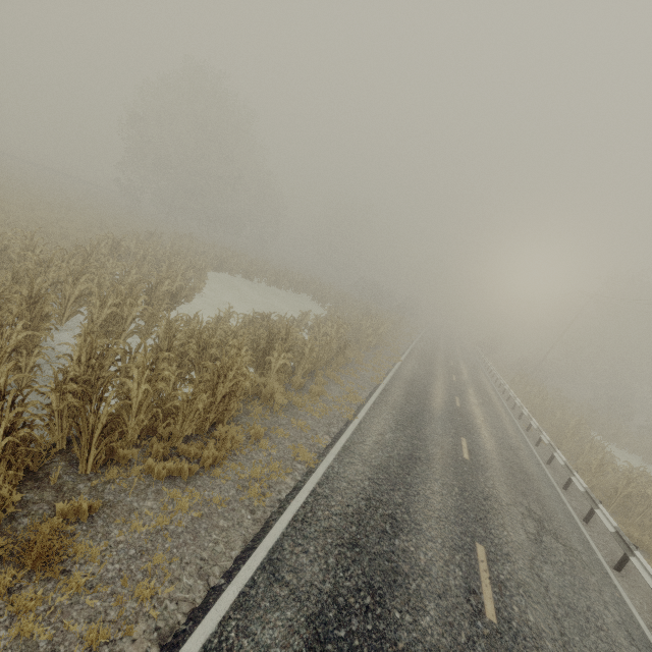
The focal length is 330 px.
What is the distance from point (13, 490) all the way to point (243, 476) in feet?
11.0

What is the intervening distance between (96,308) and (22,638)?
23.7 feet

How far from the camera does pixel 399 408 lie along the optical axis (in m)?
12.9

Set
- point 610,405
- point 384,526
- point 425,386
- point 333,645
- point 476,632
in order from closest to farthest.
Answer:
point 333,645
point 476,632
point 384,526
point 425,386
point 610,405

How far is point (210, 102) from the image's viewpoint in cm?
3195

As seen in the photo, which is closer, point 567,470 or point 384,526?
point 384,526

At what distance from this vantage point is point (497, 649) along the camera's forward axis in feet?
15.9

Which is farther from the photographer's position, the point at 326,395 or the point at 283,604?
the point at 326,395

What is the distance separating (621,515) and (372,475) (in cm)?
1126

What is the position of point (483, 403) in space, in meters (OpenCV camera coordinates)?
(9.16, 4.53, 18.97)

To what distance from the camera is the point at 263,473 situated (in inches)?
257

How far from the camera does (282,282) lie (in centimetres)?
3098

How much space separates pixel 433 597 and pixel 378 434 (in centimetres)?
489

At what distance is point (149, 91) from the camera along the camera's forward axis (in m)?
34.2

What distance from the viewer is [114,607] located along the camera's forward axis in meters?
3.75

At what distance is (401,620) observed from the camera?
4.68 meters

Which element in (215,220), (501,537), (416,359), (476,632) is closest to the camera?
(476,632)

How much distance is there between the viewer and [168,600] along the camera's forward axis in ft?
13.1
